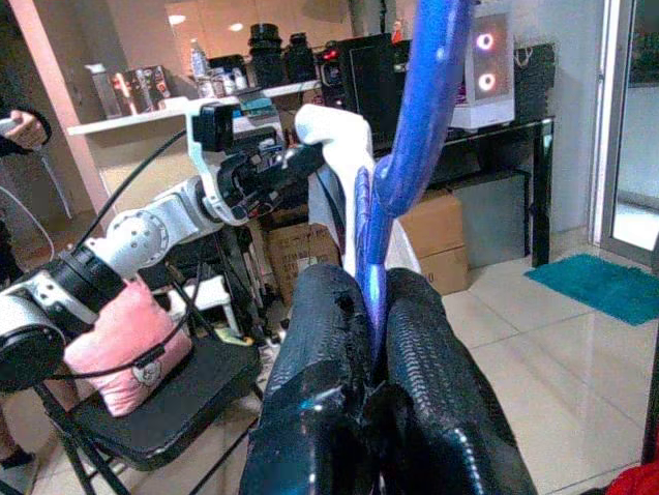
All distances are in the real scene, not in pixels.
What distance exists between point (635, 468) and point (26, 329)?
3.718 ft

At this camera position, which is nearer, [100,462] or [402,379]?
[402,379]

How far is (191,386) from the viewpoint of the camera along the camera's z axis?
0.981m

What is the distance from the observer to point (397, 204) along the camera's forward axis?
0.258 ft

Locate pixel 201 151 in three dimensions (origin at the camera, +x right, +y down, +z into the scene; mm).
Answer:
(-128, -94, 406)

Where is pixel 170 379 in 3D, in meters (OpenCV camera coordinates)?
(-0.393, 0.325, 1.011)

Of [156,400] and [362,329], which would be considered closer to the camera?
[362,329]

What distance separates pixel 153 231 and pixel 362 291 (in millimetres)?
384

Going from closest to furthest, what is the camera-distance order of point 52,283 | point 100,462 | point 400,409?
point 400,409 → point 52,283 → point 100,462

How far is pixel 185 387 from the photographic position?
0.982 meters

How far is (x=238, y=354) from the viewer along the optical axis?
3.381 ft

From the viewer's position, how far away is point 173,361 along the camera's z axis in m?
1.021

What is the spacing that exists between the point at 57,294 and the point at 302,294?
0.372 metres

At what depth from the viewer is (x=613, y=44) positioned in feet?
4.670

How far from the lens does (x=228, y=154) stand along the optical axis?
1.506ft

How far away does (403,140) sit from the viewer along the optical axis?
0.066 m

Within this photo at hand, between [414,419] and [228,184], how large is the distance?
0.384 metres

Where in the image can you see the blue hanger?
(418, 123)
